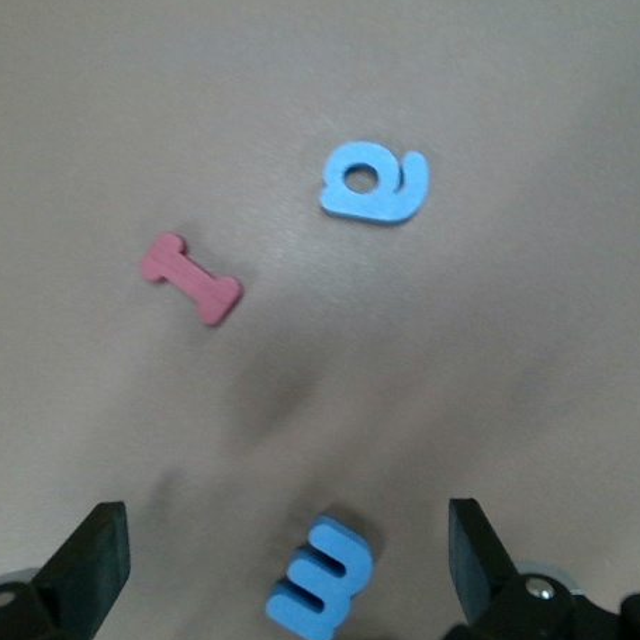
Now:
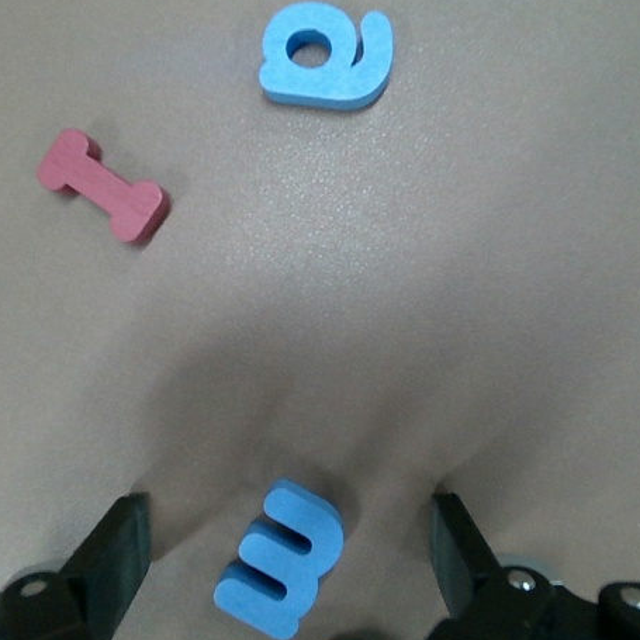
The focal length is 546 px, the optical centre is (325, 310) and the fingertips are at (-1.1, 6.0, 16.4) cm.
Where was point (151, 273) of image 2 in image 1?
[224, 347]
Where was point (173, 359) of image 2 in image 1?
[238, 416]
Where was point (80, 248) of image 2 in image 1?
[168, 324]
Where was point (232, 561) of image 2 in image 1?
[281, 581]
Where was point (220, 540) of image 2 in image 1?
[271, 564]
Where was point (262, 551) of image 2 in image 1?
[306, 574]
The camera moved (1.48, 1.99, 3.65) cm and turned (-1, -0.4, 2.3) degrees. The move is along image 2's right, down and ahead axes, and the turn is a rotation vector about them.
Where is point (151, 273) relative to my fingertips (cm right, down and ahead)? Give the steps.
Same point in image 1: (224, 347)
Lens distortion: small
With the camera's turn undone = (224, 347) rotated by (1, 0.4, -2.3) degrees = (229, 341)
Disparity in x = 229 − 151 = 78 px
Pixels from centre = 229 − 325 = -96 px
Depth = (focal length × move right − pixels from centre × move ahead) / disparity = (546 × 1.48 − (-96) × 3.65) / 78 = (808.08 − (-350.4)) / 78 = 1158.48 / 78 = 14.9 cm
Right of the camera = (x − centre x) × depth / focal length = (151 − 325) × 14.9 / 546 = -4.7 cm
Down from the camera = (y − centre y) × depth / focal length = (273 − 310) × 14.9 / 546 = -1.0 cm
From the fingertips = (right, down, depth) − fingertips = (-4.7, -1.0, 14.9) − (-1.1, 6.0, 16.4) = (-3.6, -7.0, -1.5) cm
Would closing now pinch that exact spot? no
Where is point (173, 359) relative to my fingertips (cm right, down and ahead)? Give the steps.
Same point in image 1: (238, 416)
Lens distortion: small
With the camera's turn undone = (238, 416) rotated by (1, 0.4, -2.3) degrees = (246, 409)
Disparity in x = 246 − 173 = 73 px
Pixels from centre = 246 − 325 = -79 px
Depth = (focal length × move right − pixels from centre × move ahead) / disparity = (546 × 1.48 − (-79) × 3.65) / 73 = (808.08 − (-288.35)) / 73 = 1096.43 / 73 = 15.0 cm
Right of the camera = (x − centre x) × depth / focal length = (173 − 325) × 15.0 / 546 = -4.2 cm
Down from the camera = (y − centre y) × depth / focal length = (359 − 310) × 15.0 / 546 = 1.3 cm
From the fingertips = (right, down, depth) − fingertips = (-4.2, 1.3, 15.0) − (-1.1, 6.0, 16.4) = (-3.1, -4.7, -1.4) cm
Would closing now pinch that exact spot? no
